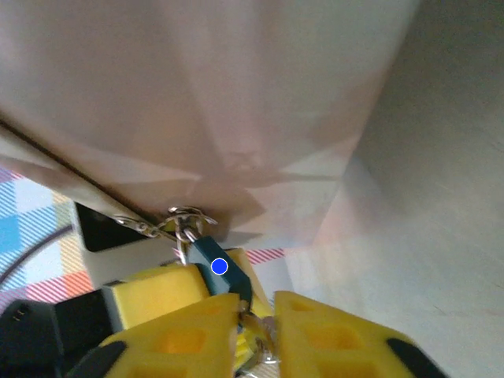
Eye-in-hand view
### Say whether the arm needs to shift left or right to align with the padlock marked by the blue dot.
left

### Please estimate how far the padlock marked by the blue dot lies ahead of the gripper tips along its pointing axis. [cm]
0.9

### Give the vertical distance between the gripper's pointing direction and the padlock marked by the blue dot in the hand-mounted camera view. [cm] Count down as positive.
-0.8

